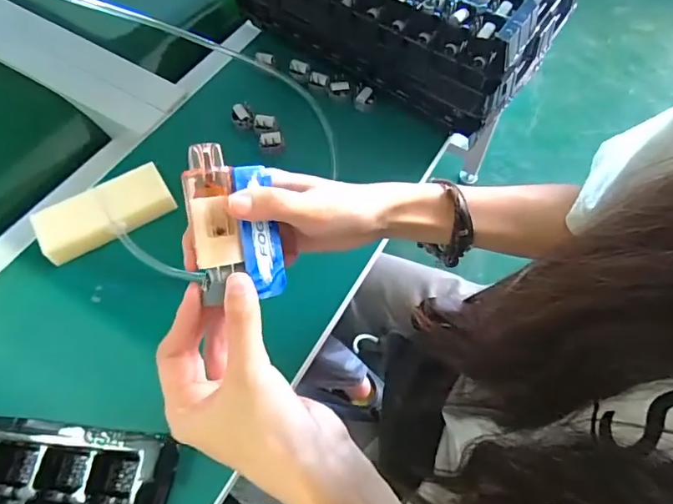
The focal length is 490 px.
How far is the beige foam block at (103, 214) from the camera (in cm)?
48.7
